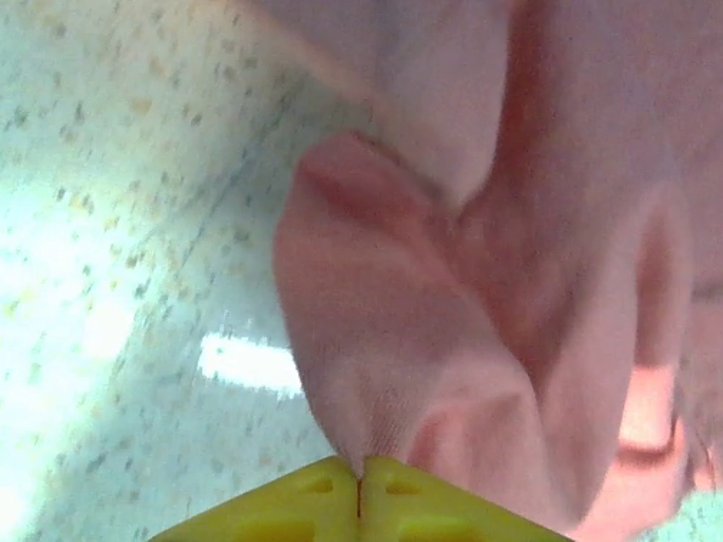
[request] Is the pink cloth at pixel (466, 298) less than 3 inches away from where the picture was taken?
A. Yes B. No
[reply] B
[request] The surface at (350, 16) is how far from the camera?
A. 10 inches B. 20 inches C. 5 inches D. 3 inches
[reply] C
[request] Is distance camera to the surface at (530, 144) smaller than 10 inches?
A. No B. Yes
[reply] B
